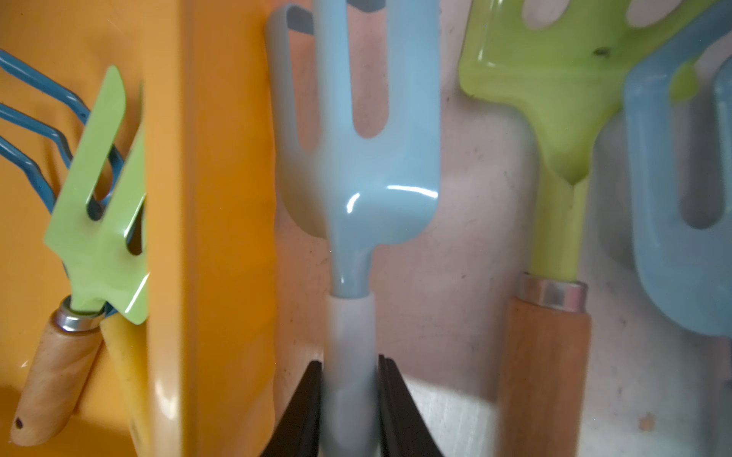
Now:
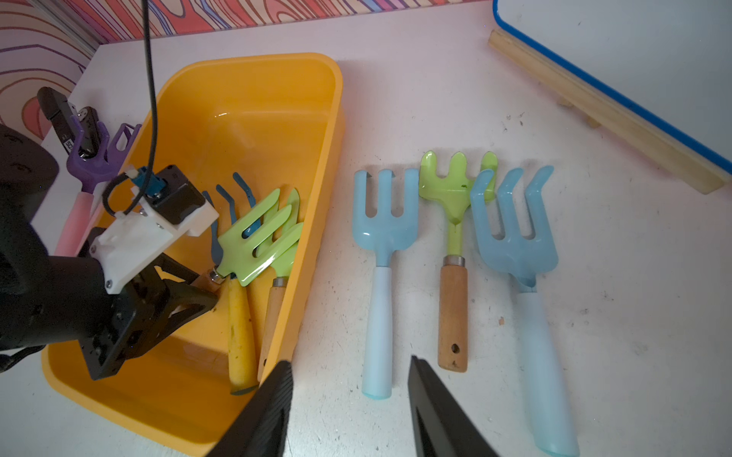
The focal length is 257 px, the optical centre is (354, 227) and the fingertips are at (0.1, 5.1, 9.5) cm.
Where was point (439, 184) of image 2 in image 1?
[521, 51]
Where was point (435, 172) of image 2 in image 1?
[520, 10]
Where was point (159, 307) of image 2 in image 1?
out of view
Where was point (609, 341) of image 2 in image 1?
out of view
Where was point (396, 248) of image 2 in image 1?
[379, 239]
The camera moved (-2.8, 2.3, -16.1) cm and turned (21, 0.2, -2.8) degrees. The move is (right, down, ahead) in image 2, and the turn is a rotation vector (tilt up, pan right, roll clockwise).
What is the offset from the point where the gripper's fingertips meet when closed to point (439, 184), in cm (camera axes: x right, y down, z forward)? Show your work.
In image 1: (521, 51)
Lens distortion: small
With the camera's turn undone = (521, 51) rotated by (-21, -0.2, 2.8) degrees = (500, 173)
Disparity in x = 500 - 439 = 61 px
Pixels from centre = 500 - 354 = 146 px
Depth = (focal length × move right - pixels from centre × move ahead) / disparity = (257 × (-2.8) - 146 × (-16.1)) / 61 = (-719.6 - (-2350.6)) / 61 = 1631 / 61 = 26.7 cm
Right of the camera ≈ 8.9 cm
Down from the camera ≈ -4.2 cm
Offset = (right, down, depth) - fingertips = (8.9, -4.2, 26.7) - (0.1, 5.1, 9.5) = (8.8, -9.3, 17.2) cm
Between the fingers? no
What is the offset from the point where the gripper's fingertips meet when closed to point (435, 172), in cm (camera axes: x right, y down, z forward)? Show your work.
In image 1: (520, 10)
Lens distortion: small
With the camera's turn undone = (520, 10) rotated by (-21, -0.2, 2.8) degrees = (494, 144)
Disparity in x = 494 - 435 = 59 px
Pixels from centre = 494 - 354 = 140 px
Depth = (focal length × move right - pixels from centre × move ahead) / disparity = (257 × (-2.8) - 140 × (-16.1)) / 59 = (-719.6 - (-2254)) / 59 = 1534.4 / 59 = 26.0 cm
Right of the camera ≈ 8.2 cm
Down from the camera ≈ -5.2 cm
Offset = (right, down, depth) - fingertips = (8.2, -5.2, 26.0) - (0.1, 5.1, 9.5) = (8.1, -10.3, 16.5) cm
Between the fingers? no
